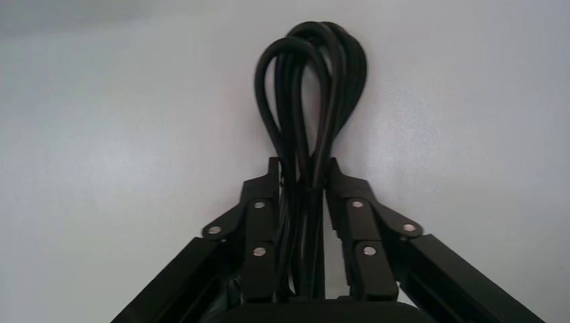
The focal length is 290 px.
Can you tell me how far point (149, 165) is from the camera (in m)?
0.197

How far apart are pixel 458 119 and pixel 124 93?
0.219 meters

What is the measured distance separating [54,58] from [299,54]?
167 mm

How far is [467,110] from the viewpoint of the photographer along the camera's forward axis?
18.4 centimetres

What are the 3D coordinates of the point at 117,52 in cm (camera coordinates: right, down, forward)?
(-11.2, -7.5, 19.4)

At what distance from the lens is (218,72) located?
0.189m

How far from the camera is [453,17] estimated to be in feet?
0.588

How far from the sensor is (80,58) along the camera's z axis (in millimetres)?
195

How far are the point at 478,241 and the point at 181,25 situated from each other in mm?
240

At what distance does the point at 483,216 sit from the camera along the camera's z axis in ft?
0.624

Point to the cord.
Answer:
(309,87)

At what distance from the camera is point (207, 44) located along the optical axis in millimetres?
189

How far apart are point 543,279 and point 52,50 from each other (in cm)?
36.3

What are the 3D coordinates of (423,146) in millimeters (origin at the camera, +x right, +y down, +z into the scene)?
(88, -12, 187)

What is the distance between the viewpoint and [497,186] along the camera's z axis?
0.616 feet
